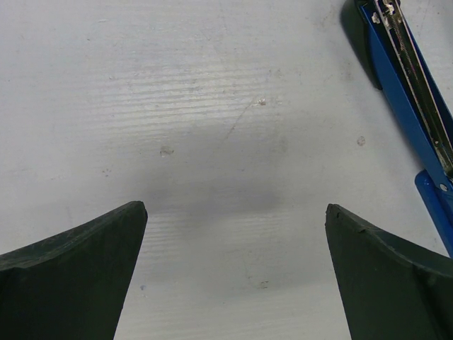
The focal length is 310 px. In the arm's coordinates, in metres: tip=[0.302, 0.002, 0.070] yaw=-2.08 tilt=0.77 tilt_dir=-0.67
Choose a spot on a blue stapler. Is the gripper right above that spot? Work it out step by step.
Blue stapler: at (450, 187)
Where the gripper would land: (224, 186)
Offset right in the image ≈ 0.152 m
Offset up in the image ≈ 0.000 m
Image right, in the arm's axes = (cos(yaw), sin(yaw)) = (cos(-2.08), sin(-2.08)) = (-0.487, -0.873)
Image up, in the arm's axes = (-sin(yaw), cos(yaw)) = (0.873, -0.487)
Move = offset right × image right + offset up × image up = 0.152 × (-0.487, -0.873) + 0.000 × (0.873, -0.487) = (-0.074, -0.133) m
Target = tip + move = (0.302, 0.002) + (-0.074, -0.133) = (0.228, -0.131) m
Length of the move = √((-0.074)² + (-0.133)²) = 0.152 m
Lined up (within 0.02 m)? 0.152 ≥ 0.02, so no
